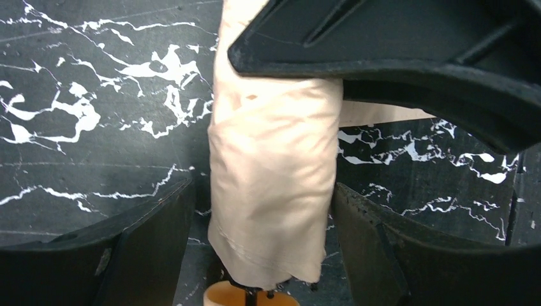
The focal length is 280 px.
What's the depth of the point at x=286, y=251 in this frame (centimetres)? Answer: About 12.5 cm.
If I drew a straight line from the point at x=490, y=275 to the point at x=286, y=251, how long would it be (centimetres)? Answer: About 8.6 cm, straight-line.
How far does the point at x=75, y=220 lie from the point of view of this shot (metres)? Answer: About 0.142 m from the camera.
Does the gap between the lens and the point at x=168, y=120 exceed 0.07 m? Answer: Yes.
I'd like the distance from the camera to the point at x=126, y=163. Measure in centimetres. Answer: Roughly 14.8 cm from the viewpoint.
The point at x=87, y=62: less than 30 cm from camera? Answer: Yes.
